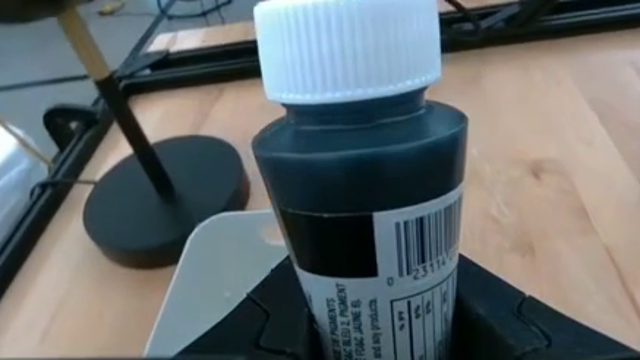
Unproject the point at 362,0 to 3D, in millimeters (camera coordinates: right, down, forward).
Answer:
(5, -23, 60)

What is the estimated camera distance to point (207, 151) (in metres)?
0.465

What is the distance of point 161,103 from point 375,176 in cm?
58.9

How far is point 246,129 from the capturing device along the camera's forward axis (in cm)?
52.7

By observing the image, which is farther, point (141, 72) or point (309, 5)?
point (141, 72)

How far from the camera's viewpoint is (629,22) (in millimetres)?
530

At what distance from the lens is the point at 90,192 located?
1.625 feet

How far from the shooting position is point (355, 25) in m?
0.061

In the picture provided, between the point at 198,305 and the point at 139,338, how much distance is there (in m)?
0.103

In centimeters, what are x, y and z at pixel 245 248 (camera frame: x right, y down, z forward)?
(-5.1, 4.6, 32.3)

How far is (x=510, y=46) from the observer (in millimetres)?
551

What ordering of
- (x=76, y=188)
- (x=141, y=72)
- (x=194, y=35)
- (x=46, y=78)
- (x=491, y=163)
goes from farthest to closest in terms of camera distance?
(x=46, y=78) → (x=194, y=35) → (x=141, y=72) → (x=76, y=188) → (x=491, y=163)

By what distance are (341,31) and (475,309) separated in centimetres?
4.5

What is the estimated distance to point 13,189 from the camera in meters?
1.049

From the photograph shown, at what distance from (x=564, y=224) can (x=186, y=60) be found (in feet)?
1.675

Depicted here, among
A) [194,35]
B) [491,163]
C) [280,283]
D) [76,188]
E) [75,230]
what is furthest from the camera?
[194,35]

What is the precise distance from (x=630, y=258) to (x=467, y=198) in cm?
12.1

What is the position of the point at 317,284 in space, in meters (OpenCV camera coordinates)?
(0.000, 0.016, 0.073)

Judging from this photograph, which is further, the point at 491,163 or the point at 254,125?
the point at 254,125

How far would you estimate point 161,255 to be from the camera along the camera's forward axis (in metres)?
0.391

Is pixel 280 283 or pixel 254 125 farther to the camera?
pixel 254 125

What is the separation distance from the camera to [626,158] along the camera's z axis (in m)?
0.393

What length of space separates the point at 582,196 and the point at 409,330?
358 millimetres
